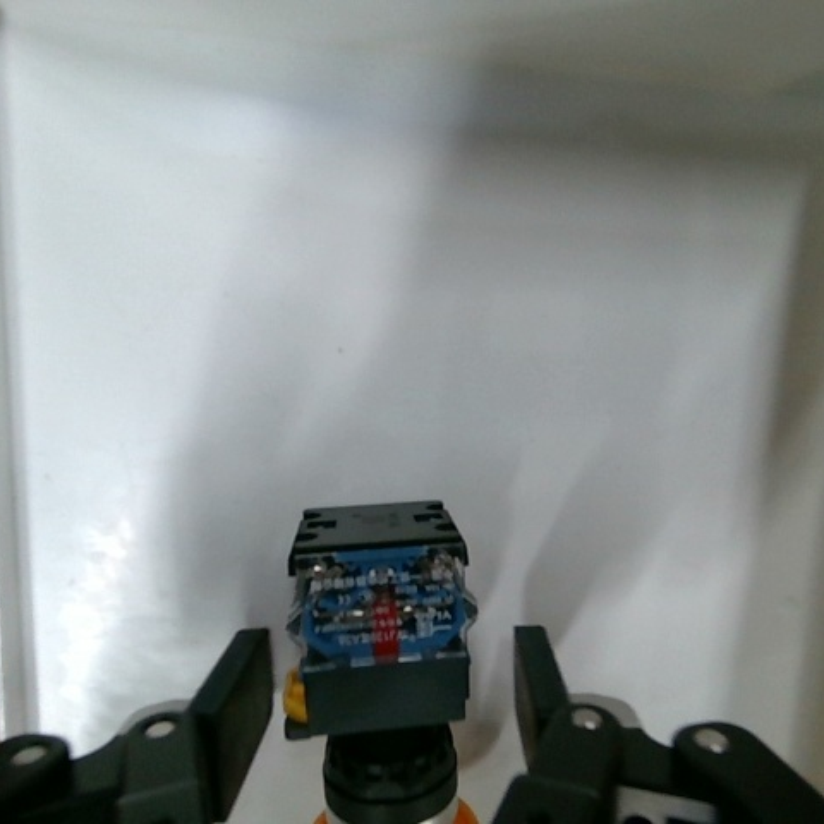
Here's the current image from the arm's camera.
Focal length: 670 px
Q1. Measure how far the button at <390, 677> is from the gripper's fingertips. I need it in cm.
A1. 4.3 cm

